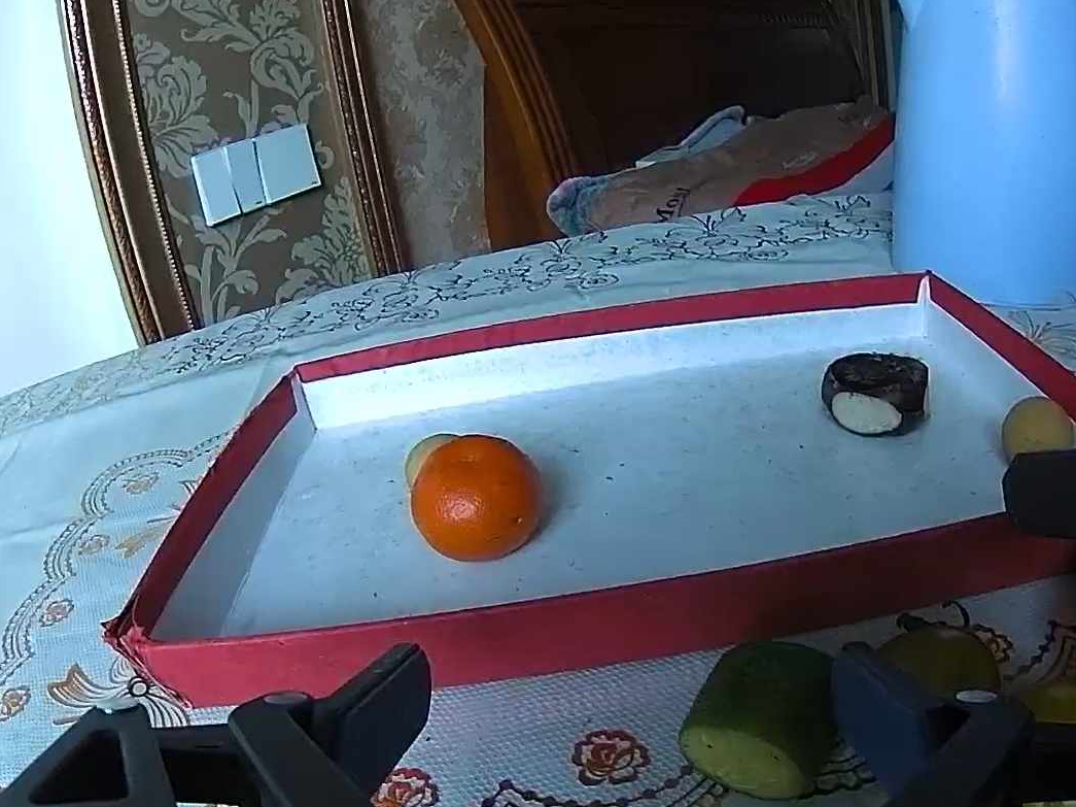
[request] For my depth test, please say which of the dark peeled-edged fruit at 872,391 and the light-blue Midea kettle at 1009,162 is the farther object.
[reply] the light-blue Midea kettle
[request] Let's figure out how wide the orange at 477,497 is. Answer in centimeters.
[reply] about 4.2 centimeters
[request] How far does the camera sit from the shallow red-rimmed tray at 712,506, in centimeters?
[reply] about 26.5 centimeters
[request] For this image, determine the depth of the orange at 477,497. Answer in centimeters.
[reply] about 23.8 centimeters
